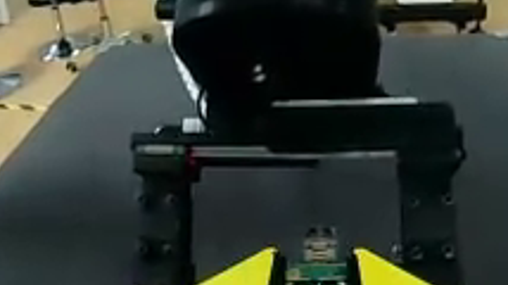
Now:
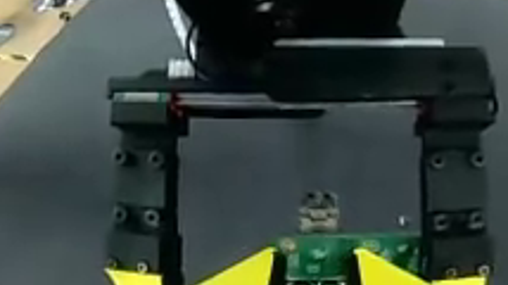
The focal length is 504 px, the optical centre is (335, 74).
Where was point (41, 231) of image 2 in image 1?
[63, 273]
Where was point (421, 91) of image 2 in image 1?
[398, 142]
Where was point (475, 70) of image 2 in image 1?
[444, 123]
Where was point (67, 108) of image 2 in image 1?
[81, 156]
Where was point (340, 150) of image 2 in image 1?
[345, 192]
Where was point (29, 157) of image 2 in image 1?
[48, 204]
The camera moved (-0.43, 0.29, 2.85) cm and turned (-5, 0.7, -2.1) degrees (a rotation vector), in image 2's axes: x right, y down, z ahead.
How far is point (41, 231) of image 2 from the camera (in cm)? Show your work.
In image 1: (63, 273)
Lens distortion: too large to triangulate
Depth ≈ 35.5 cm
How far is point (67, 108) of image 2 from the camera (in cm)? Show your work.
In image 1: (81, 156)
Lens distortion: too large to triangulate
Depth ≈ 50.0 cm
